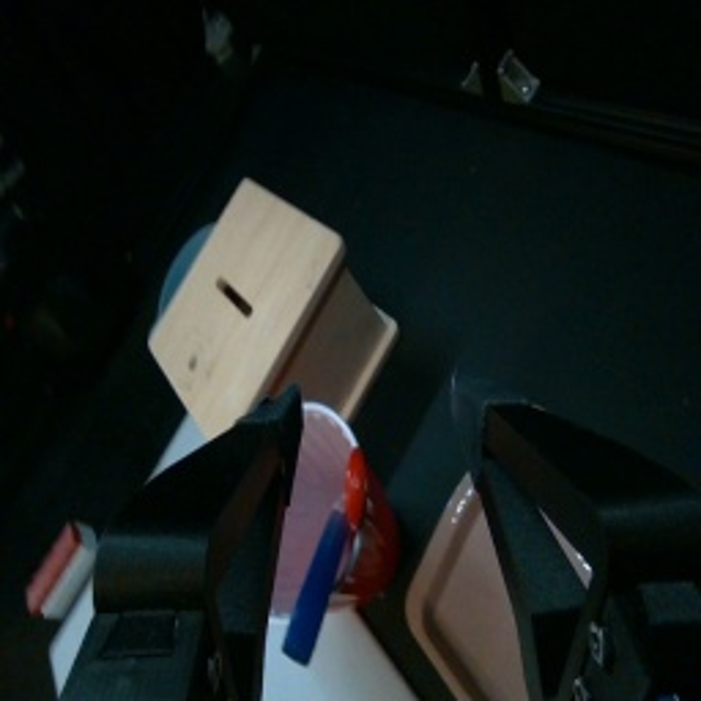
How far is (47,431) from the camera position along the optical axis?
0.618m

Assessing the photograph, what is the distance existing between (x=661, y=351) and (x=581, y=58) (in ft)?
0.628

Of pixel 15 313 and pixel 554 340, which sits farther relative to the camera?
pixel 15 313

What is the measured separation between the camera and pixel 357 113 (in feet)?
1.785

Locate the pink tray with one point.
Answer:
[472, 592]

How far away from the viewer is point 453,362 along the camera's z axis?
1.178ft

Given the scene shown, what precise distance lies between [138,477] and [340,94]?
0.446m

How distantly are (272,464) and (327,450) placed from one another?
0.194 metres

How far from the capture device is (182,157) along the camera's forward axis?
69.7 cm

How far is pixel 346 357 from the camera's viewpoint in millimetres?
363

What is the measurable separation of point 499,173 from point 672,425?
0.220 m

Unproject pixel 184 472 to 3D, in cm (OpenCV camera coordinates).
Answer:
(-3.5, 1.9, 8.9)

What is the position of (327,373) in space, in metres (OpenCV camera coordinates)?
(-0.022, 0.013, 0.354)

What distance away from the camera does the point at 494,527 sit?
0.115m

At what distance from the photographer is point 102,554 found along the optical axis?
0.071 meters

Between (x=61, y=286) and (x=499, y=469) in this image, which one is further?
(x=61, y=286)

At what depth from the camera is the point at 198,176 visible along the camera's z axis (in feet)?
2.171

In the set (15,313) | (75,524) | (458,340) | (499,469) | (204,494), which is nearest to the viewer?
(204,494)
